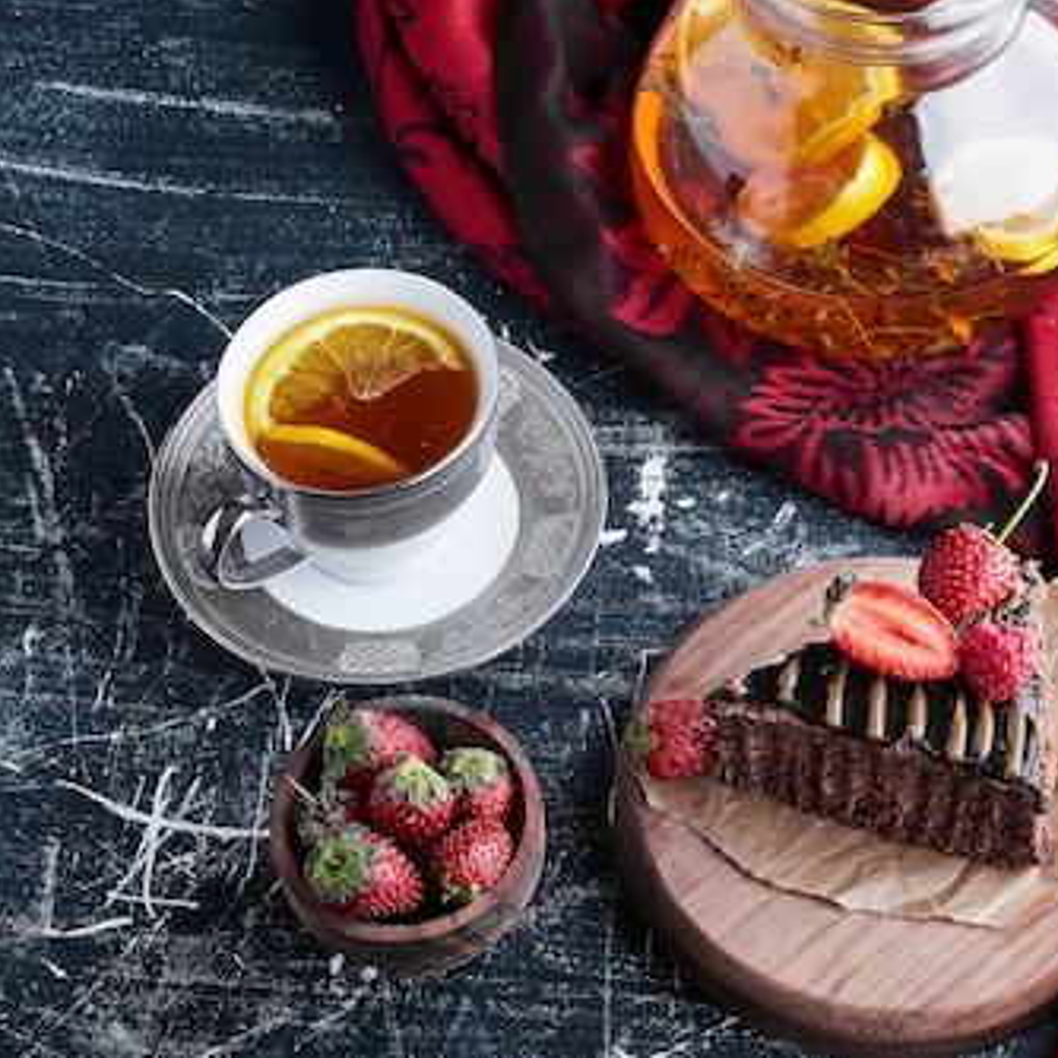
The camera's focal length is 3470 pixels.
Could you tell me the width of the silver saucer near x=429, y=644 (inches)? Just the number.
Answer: 5.3
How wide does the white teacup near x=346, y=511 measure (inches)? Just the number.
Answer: 3.2
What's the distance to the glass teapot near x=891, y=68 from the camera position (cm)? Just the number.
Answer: 104.7
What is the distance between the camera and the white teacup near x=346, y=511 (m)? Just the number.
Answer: 1.001
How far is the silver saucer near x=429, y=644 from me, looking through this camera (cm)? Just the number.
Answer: 103.5
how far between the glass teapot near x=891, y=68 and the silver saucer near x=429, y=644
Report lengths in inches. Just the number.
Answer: 8.8
